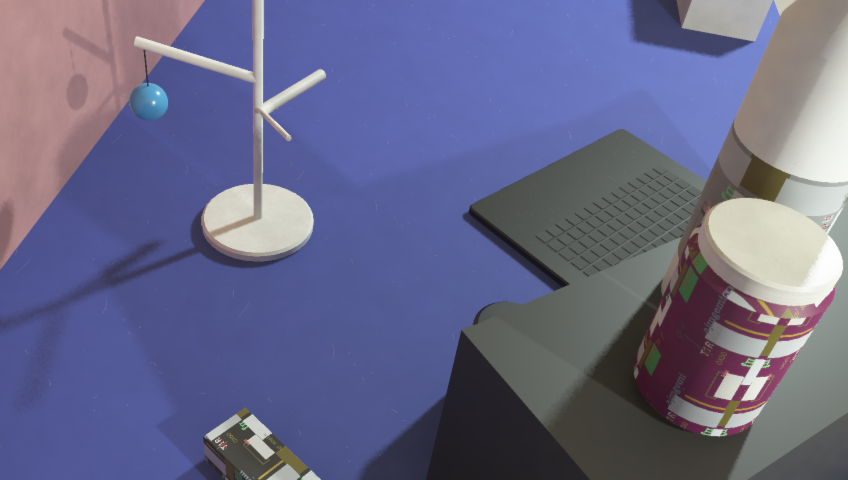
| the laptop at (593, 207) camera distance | 1102mm |
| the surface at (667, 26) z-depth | 1549mm |
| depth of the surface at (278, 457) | 742mm |
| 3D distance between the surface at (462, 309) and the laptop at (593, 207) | 259mm |
